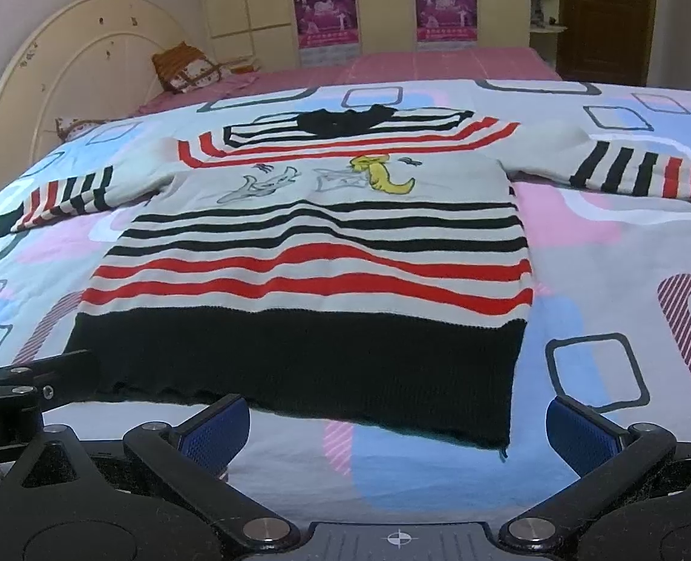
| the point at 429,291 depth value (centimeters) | 30 |
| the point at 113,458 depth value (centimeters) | 8 |
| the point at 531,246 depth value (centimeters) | 33 |
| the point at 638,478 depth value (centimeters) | 6 |
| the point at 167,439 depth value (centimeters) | 9 |
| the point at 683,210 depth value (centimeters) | 35 |
